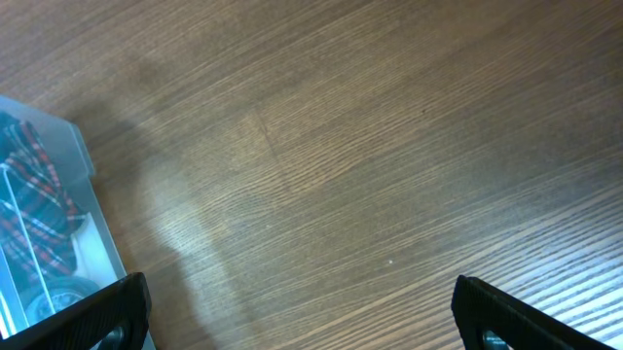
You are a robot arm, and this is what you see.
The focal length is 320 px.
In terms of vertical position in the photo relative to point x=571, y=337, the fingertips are further up.
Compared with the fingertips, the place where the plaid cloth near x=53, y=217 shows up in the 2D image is higher.
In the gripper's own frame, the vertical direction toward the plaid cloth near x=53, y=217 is down.
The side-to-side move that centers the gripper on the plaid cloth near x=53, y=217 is 22.9 centimeters left.
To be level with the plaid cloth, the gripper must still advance 16.4 centimeters.
